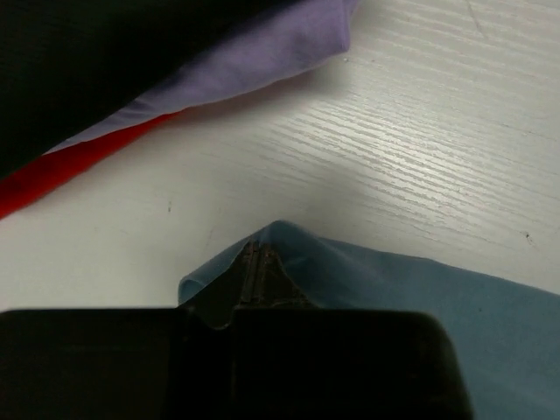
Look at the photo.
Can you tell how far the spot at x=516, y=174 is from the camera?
143 millimeters
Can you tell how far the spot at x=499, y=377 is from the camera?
151 millimeters
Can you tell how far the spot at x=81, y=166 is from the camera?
172 millimeters
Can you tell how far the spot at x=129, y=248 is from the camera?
182 millimeters
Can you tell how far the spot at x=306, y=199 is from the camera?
161 millimeters
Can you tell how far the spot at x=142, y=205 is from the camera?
178 millimeters
